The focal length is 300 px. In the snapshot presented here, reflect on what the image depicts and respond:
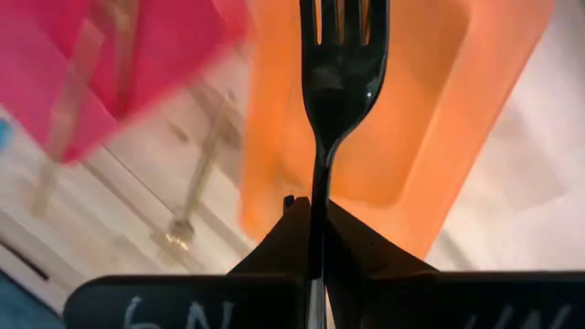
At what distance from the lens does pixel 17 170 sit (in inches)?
13.56

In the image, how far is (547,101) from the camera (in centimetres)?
19.0

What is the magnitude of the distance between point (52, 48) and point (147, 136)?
0.346 ft

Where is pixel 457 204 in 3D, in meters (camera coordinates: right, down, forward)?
(0.136, 0.034, 0.240)

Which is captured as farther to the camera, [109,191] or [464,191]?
[109,191]

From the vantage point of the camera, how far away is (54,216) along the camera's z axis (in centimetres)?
36.9

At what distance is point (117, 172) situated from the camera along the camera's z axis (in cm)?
31.0

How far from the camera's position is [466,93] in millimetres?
198

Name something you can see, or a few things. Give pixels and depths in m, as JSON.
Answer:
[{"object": "dark fork", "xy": [337, 82], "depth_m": 0.080}]

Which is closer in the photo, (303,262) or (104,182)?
(303,262)

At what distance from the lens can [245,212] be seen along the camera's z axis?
29.6cm

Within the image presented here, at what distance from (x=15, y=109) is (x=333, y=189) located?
0.816ft

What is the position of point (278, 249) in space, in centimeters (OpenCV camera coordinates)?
(-0.3, 2.0, 6.8)

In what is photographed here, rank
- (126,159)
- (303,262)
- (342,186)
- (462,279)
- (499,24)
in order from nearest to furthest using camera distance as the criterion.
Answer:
(462,279)
(303,262)
(499,24)
(342,186)
(126,159)

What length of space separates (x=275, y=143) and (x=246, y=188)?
5.8 cm

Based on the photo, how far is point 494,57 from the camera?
185 millimetres

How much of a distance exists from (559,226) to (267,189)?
0.777ft

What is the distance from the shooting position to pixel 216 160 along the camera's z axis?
0.27 metres
